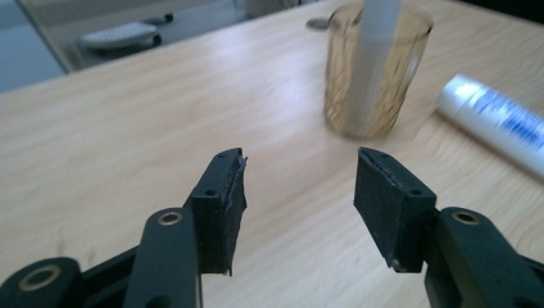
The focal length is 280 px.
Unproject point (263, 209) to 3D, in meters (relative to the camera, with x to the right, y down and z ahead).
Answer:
(-0.007, 0.044, 0.223)

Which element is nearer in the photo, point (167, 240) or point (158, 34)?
point (167, 240)

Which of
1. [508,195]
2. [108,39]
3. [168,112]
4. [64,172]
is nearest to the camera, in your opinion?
[508,195]

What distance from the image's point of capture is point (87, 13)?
1.086m

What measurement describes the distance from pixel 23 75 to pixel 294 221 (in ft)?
4.454

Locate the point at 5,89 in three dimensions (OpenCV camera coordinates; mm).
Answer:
(-1033, -252, 1074)

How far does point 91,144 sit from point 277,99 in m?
0.203

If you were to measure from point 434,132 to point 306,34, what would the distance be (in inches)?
10.03

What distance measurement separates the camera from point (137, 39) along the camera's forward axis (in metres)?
1.583

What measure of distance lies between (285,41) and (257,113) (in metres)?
0.172

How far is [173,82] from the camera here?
0.355m

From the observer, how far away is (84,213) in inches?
9.00

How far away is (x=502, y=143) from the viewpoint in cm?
23.8

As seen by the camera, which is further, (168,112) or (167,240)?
(168,112)

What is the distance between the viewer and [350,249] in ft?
0.647

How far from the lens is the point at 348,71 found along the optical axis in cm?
23.2

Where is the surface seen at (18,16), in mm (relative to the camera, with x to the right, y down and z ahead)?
(-885, -482, 968)

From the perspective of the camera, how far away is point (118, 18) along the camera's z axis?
115.3cm

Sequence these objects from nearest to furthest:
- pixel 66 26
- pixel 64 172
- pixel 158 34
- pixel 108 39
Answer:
pixel 64 172
pixel 66 26
pixel 108 39
pixel 158 34

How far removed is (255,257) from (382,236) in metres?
0.132

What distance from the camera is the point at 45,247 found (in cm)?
21.0

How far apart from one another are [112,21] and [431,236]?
55.44 inches

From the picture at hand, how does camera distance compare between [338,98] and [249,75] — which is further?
[249,75]
